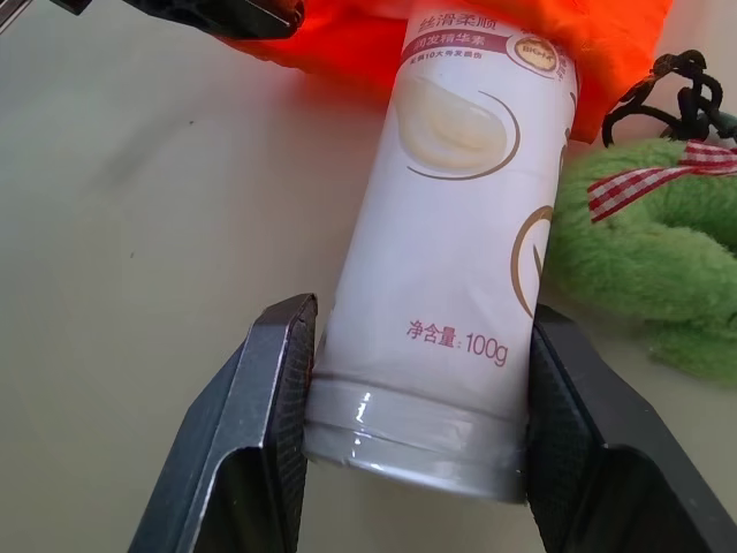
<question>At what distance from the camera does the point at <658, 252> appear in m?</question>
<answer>0.097 m.</answer>
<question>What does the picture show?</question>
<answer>A gripper's jaws are around a white tube with a silvery end, with a bright orange item and a fuzzy green object nearby on a pale surface.</answer>
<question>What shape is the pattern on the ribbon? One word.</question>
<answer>Checkered</answer>
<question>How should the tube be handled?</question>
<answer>Grip its sides gently, without squeezing hard.</answer>
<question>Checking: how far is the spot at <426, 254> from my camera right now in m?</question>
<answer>0.081 m.</answer>
